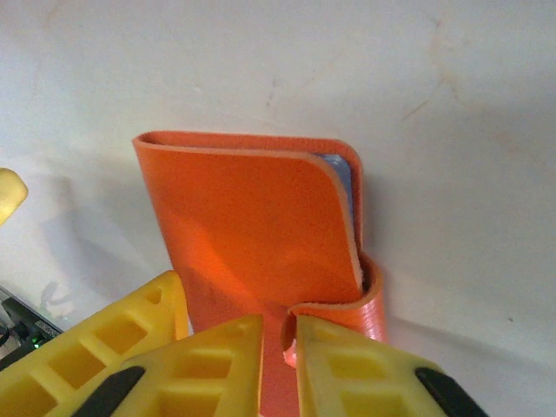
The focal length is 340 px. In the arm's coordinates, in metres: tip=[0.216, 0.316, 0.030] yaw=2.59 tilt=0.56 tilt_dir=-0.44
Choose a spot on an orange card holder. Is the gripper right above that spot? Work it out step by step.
Orange card holder: pixel (252, 226)
Where the gripper would land: (294, 314)
Offset right in the image ≈ -0.015 m
Offset up in the image ≈ 0.025 m
Image right, in the arm's axes = (cos(yaw), sin(yaw)) = (cos(2.59), sin(2.59)) = (-0.852, 0.524)
Image up, in the arm's axes = (-sin(yaw), cos(yaw)) = (-0.524, -0.852)
Move = offset right × image right + offset up × image up = -0.015 × (-0.852, 0.524) + 0.025 × (-0.524, -0.852) = (0.000, -0.029) m
Goal = tip + move = (0.216, 0.316) + (0.000, -0.029) = (0.216, 0.287) m
Length of the move = √(0.000² + (-0.029)²) = 0.029 m
Lined up (within 0.02 m)? 0.029 ≥ 0.02, so no
